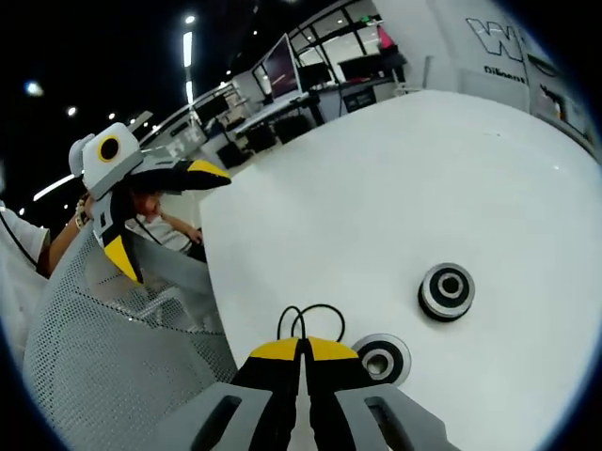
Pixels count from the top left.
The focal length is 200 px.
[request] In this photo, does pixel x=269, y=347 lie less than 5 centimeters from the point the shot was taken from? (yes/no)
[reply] no
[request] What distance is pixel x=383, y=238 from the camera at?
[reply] 17.9 centimeters
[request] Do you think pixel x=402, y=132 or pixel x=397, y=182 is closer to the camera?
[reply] pixel x=397, y=182
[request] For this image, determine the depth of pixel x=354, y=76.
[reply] 230.0 centimeters
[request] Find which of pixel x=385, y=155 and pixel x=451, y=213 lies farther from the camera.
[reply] pixel x=385, y=155
